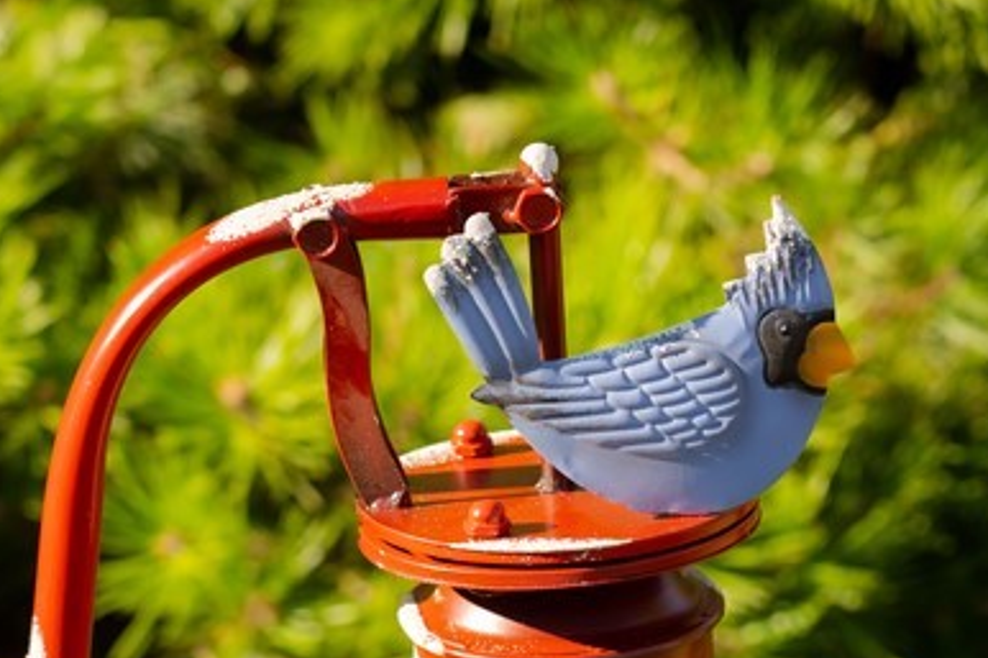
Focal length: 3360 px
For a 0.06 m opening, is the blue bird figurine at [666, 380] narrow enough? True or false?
false
